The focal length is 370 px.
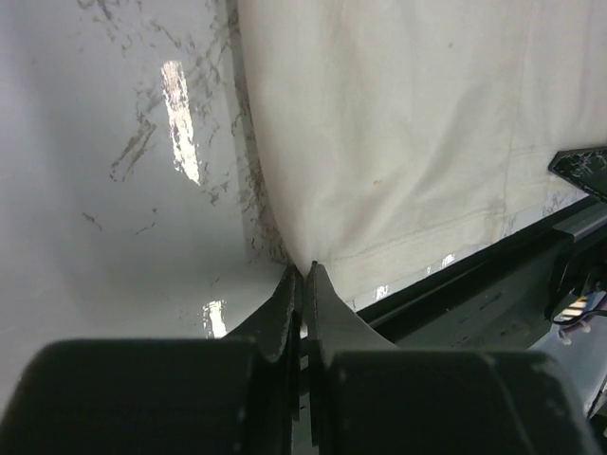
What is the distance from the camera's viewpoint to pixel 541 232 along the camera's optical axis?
29.9 cm

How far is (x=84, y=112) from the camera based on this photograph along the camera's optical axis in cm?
9.2

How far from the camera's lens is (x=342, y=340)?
0.077 metres

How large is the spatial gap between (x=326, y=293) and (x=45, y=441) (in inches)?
3.41

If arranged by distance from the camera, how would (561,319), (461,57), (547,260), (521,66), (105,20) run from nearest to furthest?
(105,20), (461,57), (521,66), (547,260), (561,319)

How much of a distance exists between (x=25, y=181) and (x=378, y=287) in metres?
0.146

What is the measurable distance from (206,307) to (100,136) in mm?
67

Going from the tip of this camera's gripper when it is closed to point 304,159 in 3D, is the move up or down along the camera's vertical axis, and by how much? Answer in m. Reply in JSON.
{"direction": "up", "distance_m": 0.043}

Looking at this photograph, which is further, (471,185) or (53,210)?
(471,185)

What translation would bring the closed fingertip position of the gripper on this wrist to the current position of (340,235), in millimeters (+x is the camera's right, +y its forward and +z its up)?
(14, 3, 16)

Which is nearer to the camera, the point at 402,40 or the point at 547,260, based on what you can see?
the point at 402,40

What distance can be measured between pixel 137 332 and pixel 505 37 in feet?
0.660

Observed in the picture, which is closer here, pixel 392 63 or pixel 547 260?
pixel 392 63

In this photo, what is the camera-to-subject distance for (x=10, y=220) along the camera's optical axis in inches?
3.59

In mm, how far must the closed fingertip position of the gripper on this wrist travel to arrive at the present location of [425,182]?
73

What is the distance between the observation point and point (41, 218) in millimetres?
95

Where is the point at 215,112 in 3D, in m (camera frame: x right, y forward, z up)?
(-0.028, 0.110, 0.035)

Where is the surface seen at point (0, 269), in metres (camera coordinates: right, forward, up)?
(-0.079, 0.094, -0.010)

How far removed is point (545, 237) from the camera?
30.5 cm

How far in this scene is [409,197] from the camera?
170 millimetres

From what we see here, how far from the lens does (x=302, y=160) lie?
0.424 feet

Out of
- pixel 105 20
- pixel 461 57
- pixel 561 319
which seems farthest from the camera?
pixel 561 319

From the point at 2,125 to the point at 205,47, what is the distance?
0.172 ft

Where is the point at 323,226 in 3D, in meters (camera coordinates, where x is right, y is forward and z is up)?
(0.006, 0.145, 0.001)

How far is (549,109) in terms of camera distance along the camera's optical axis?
0.220m

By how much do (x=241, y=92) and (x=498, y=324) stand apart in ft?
0.905

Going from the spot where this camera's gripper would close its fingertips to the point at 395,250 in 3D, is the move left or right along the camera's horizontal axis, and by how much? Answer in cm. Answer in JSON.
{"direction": "right", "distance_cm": 4.3}
